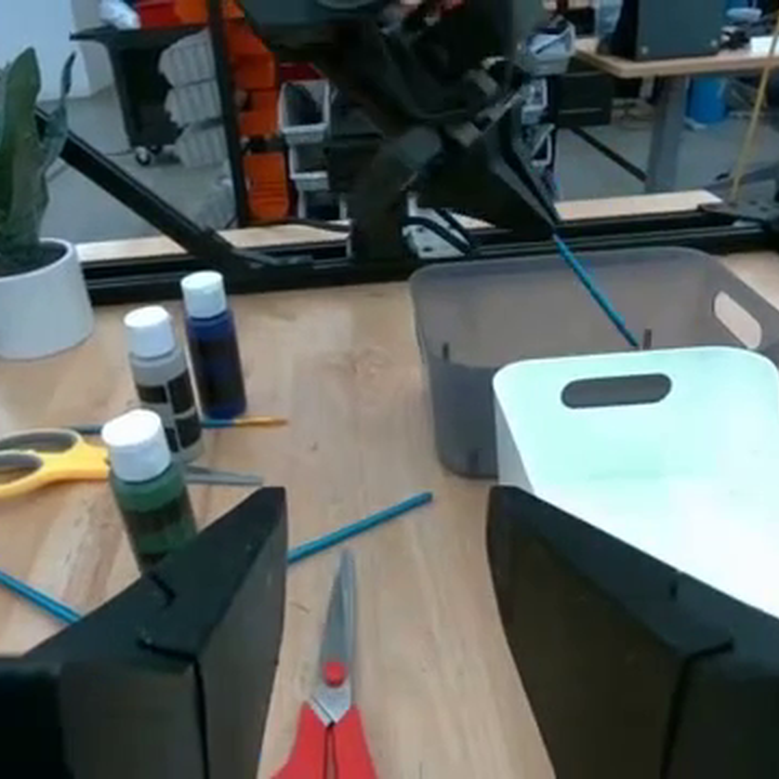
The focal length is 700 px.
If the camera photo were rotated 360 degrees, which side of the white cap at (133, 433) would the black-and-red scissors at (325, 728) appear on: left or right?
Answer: right
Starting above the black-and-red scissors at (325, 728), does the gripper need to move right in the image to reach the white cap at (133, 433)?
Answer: no
